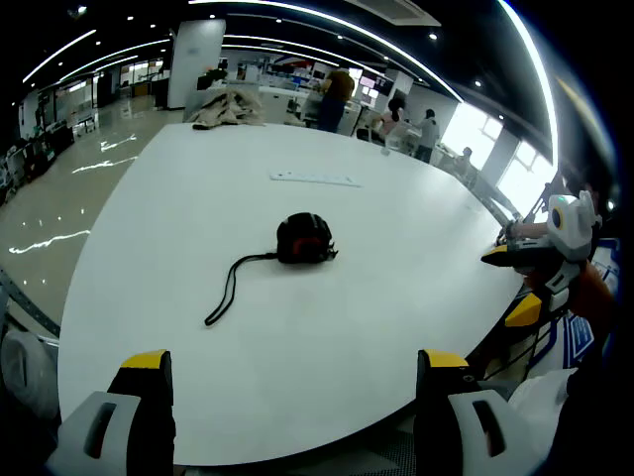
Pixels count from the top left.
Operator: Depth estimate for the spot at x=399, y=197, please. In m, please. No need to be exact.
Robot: It's roughly 0.69 m from the lens.
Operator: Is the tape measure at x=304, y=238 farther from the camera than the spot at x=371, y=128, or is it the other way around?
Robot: It would be the spot at x=371, y=128.
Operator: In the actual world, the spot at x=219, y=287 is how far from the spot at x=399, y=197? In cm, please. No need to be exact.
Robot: Around 66 cm, point to point.
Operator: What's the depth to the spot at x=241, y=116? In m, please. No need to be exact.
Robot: The depth is 0.86 m.
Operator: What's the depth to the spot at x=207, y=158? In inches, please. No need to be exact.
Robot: About 22 in from the camera.
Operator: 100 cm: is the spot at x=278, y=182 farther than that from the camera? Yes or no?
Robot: no
